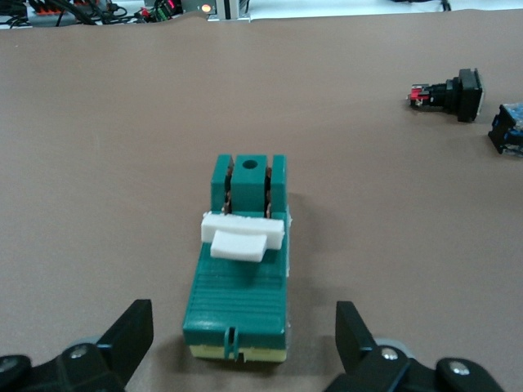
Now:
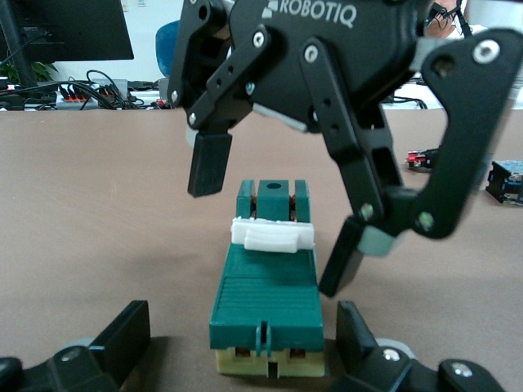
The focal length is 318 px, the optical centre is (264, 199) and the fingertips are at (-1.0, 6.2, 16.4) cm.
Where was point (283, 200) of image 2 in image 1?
[258, 185]
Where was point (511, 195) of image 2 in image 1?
[512, 146]
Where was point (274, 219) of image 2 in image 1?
[246, 212]
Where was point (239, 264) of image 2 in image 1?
[212, 259]
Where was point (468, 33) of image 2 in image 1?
out of view
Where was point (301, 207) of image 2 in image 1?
[275, 194]
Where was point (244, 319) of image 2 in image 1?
[214, 323]
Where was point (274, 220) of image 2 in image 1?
[244, 215]
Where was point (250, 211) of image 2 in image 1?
[225, 194]
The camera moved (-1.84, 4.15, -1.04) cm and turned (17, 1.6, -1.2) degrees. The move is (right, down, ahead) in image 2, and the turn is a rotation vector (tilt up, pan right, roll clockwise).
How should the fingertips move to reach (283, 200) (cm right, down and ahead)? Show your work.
Match in image 1: (258, 185)
Lens distortion: small
Corrected for the turn = (258, 185) rotated by (-17, -1.6, 1.2) degrees = (248, 281)
Shift in y = 281 - 200 = 81 px
Pixels from centre = 281 - 199 = 82 px
Depth = (focal length * move down - pixels from centre * move ahead) / shift = (318 * 4.15 - 82 * (-1.04)) / 81 = (1319.7 - (-85.28)) / 81 = 1404.98 / 81 = 17.3 cm
Right of the camera = (x - centre x) * depth / focal length = (283 - 264) * 17.3 / 318 = 1.0 cm
Down from the camera = (y - centre y) * depth / focal length = (200 - 199) * 17.3 / 318 = 0.1 cm
From the fingertips = (right, down, depth) - fingertips = (1.0, 0.1, 17.3) - (-1.0, 6.2, 16.4) = (2.0, -6.1, 0.9) cm
Is that point where the fingertips would close? no
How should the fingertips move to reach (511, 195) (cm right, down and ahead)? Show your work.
Match in image 1: (512, 146)
Lens distortion: small
Corrected for the turn = (512, 146) rotated by (-17, -1.6, 1.2) degrees = (497, 246)
Shift in y = 246 - 195 = 51 px
Pixels from centre = 246 - 199 = 47 px
Depth = (focal length * move down - pixels from centre * move ahead) / shift = (318 * 4.15 - 47 * (-1.04)) / 51 = (1319.7 - (-48.88)) / 51 = 1368.58 / 51 = 26.8 cm
Right of the camera: about 21.1 cm
Down from the camera: about -0.3 cm
From the fingertips = (right, down, depth) - fingertips = (21.1, -0.3, 26.8) - (-1.0, 6.2, 16.4) = (22.1, -6.5, 10.4) cm
Is that point where the fingertips would close? no
